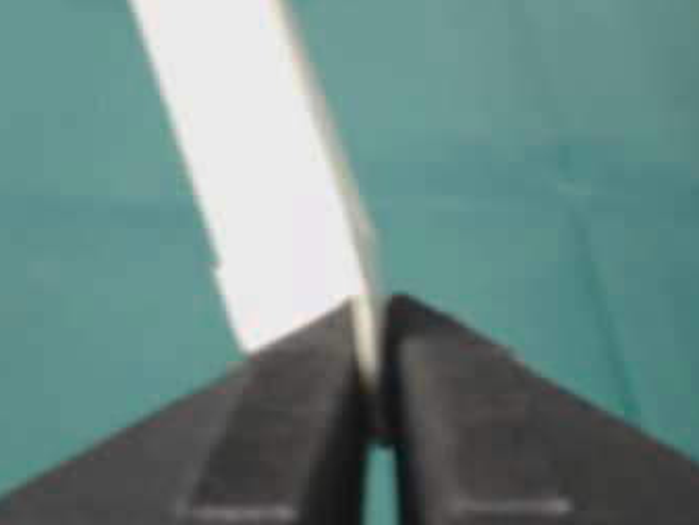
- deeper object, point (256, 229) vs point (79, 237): point (79, 237)
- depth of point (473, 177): 17.5 inches
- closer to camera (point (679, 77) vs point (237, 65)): point (237, 65)
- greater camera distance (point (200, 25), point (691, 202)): point (691, 202)
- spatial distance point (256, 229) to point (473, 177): 11.1 inches
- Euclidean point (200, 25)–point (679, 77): 13.3 inches
